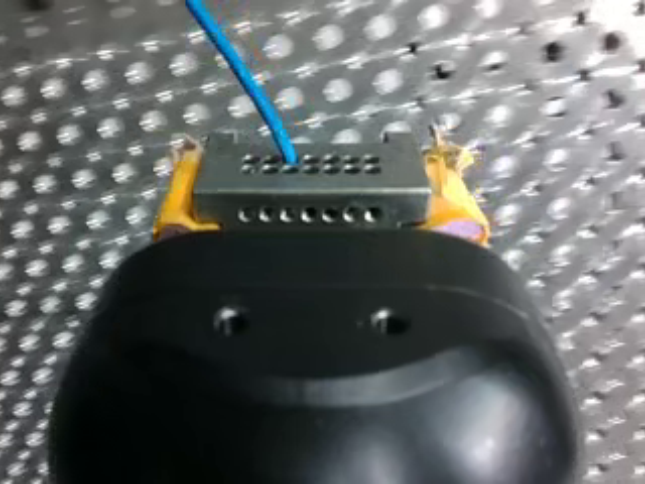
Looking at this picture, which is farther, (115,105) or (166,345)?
(115,105)

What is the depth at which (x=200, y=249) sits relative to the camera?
92 millimetres

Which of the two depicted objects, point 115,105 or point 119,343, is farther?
point 115,105

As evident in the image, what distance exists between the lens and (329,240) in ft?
0.308

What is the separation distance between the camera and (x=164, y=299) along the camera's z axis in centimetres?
8.2

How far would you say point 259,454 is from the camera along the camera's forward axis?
0.067m

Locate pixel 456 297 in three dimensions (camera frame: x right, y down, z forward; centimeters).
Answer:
(1.8, 0.8, 8.3)

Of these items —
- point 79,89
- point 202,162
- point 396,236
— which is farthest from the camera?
point 79,89

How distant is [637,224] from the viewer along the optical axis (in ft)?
0.816

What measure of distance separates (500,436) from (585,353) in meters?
0.221

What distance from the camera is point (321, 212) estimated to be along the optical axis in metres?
0.121

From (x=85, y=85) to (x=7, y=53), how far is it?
37mm

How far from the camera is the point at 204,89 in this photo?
0.248 meters

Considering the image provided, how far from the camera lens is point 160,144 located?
260 millimetres

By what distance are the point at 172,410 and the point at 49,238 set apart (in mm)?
241

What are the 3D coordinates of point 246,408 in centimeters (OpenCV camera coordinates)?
(-0.9, 1.9, 6.9)

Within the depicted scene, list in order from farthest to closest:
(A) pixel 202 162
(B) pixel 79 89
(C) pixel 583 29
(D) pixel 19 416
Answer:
(D) pixel 19 416
(B) pixel 79 89
(C) pixel 583 29
(A) pixel 202 162

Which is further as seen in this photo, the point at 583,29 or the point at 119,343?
the point at 583,29

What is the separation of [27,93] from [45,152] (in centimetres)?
2.6

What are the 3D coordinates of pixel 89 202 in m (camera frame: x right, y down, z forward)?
(-0.107, -0.018, 0.274)

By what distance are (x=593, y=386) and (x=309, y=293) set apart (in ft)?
0.772

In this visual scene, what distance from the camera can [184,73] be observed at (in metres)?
0.247

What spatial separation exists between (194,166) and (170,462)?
7.6 cm
